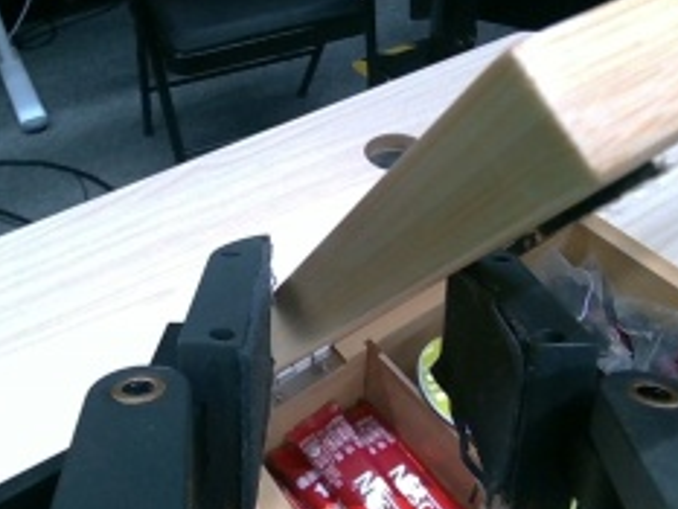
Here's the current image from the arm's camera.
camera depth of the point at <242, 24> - 112.3 cm
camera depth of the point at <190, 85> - 175.6 cm
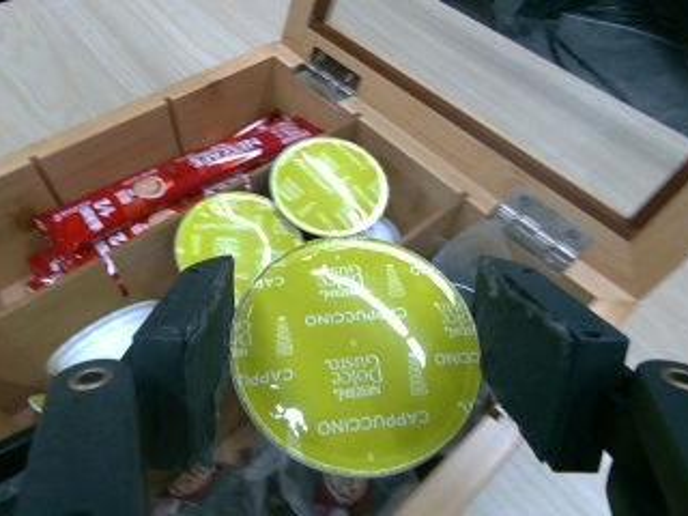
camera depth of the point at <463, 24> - 44.6 cm
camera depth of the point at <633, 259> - 18.9 cm
